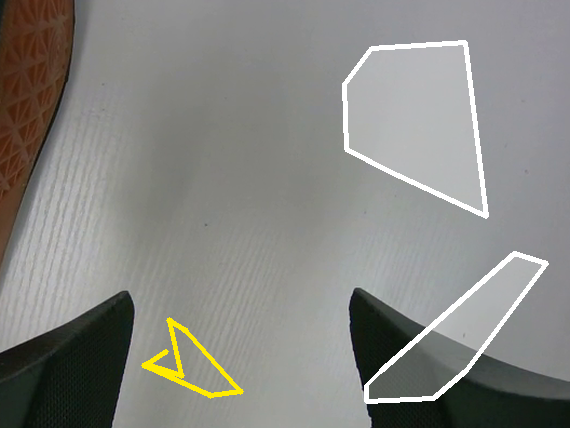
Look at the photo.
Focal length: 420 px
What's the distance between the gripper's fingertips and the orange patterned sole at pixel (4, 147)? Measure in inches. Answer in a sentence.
The orange patterned sole at pixel (4, 147) is 4.8 inches away.

